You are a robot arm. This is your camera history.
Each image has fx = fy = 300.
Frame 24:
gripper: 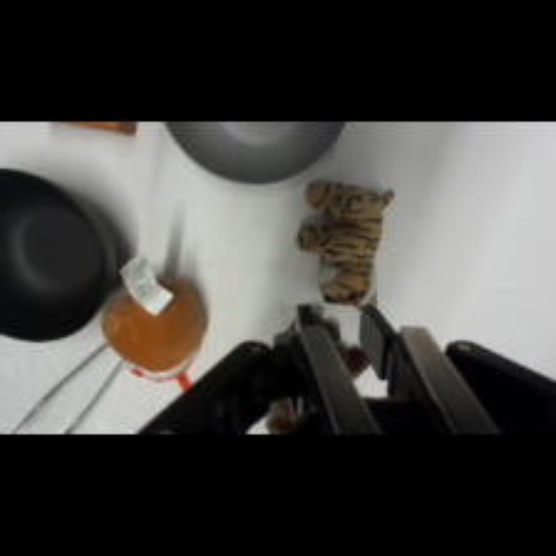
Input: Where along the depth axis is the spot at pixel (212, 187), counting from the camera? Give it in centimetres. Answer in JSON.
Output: {"value_cm": 33.7}
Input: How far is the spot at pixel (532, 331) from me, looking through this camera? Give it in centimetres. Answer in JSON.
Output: {"value_cm": 39.1}
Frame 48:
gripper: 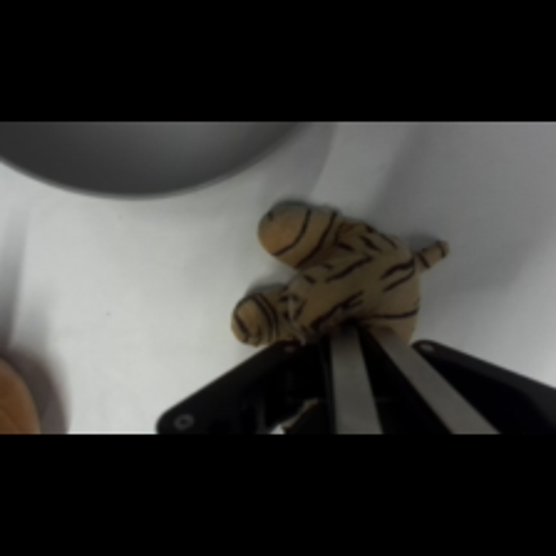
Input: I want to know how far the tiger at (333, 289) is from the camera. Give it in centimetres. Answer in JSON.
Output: {"value_cm": 12.0}
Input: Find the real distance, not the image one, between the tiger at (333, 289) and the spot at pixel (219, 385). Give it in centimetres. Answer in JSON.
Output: {"value_cm": 5.7}
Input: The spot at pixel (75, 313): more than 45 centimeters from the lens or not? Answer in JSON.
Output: {"value": false}
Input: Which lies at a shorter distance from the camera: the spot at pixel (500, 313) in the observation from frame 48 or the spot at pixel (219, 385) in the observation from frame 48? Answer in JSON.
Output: {"value": "spot at pixel (219, 385) in the observation from frame 48"}
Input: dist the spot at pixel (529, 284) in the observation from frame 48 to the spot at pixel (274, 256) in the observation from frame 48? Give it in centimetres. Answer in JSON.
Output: {"value_cm": 14.3}
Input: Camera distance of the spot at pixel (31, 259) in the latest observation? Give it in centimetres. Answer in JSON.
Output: {"value_cm": 17.7}
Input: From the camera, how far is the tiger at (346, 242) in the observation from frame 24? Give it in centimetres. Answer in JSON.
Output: {"value_cm": 30.9}
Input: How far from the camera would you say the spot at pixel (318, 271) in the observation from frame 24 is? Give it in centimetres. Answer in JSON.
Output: {"value_cm": 33.2}
